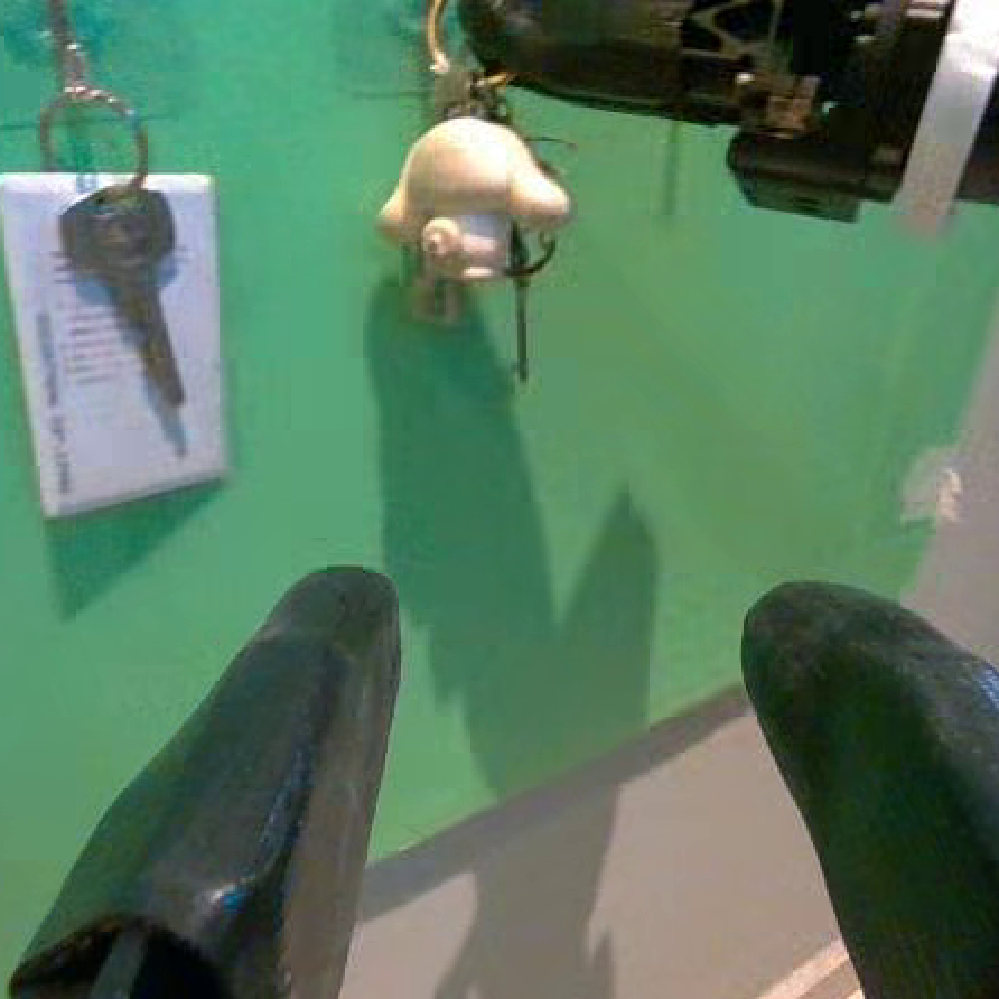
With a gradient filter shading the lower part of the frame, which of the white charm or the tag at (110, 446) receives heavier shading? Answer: the tag
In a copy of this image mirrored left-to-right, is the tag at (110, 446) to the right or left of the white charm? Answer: right
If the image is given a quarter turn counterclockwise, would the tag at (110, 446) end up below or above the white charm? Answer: below
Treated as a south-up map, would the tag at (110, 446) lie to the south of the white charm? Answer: no
